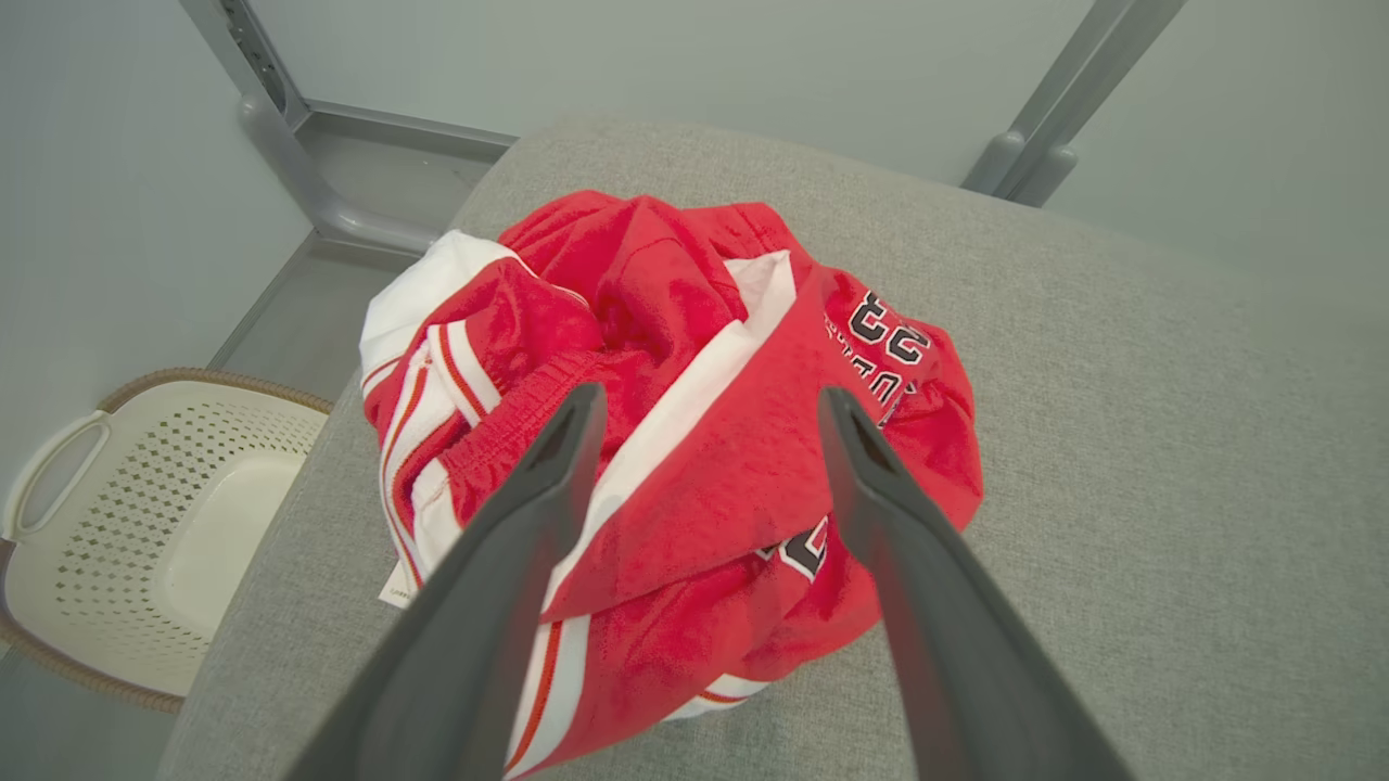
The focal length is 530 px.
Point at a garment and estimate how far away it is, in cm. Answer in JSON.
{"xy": [705, 478], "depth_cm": 16.7}
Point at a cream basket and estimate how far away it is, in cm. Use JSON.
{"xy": [142, 468], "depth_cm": 49.1}
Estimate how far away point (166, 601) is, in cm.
51.7
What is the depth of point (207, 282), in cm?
52.7
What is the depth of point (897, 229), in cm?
34.8
